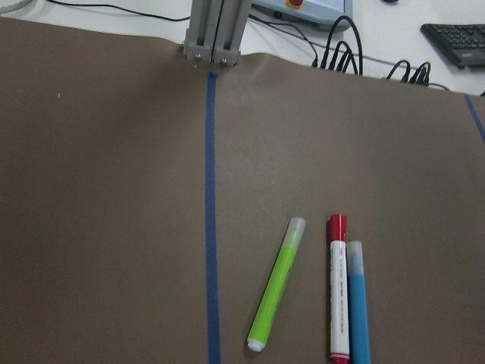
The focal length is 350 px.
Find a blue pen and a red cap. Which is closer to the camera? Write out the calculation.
Blue pen: pixel (358, 302), depth ≈ 32.8 cm
Red cap: pixel (337, 220), depth ≈ 36.7 cm
Depths: 32.8 < 36.7
Closer: blue pen
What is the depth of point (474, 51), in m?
0.766
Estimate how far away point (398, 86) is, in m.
0.517
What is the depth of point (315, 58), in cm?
61.3
